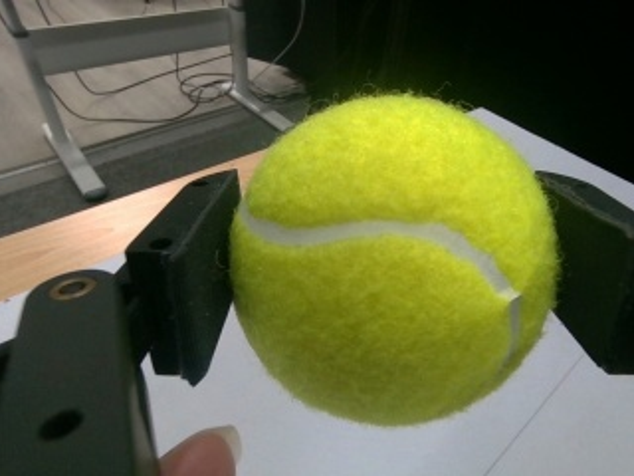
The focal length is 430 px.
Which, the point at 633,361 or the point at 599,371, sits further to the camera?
the point at 599,371

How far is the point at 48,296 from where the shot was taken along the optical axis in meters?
0.076

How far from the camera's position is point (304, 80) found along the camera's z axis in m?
2.247

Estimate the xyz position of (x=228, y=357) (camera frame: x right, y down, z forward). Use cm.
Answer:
(-5.9, 8.1, 29.8)

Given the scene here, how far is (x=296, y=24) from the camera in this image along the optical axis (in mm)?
1893

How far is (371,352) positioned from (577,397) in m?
0.284

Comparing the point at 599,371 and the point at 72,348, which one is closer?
the point at 72,348

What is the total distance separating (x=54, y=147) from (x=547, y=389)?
1.848 metres

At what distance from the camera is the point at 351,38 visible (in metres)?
1.716

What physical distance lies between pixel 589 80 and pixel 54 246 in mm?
1229

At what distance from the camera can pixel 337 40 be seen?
176.1 cm

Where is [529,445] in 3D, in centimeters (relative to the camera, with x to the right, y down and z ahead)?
(13.4, 13.1, 25.8)

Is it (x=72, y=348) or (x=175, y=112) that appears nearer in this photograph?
(x=72, y=348)

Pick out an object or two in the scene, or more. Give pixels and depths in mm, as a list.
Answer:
- tennis ball (393, 258): 74 mm

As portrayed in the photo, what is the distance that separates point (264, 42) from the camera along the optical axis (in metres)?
2.089

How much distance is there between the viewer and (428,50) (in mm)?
1467

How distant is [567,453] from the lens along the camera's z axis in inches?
10.05
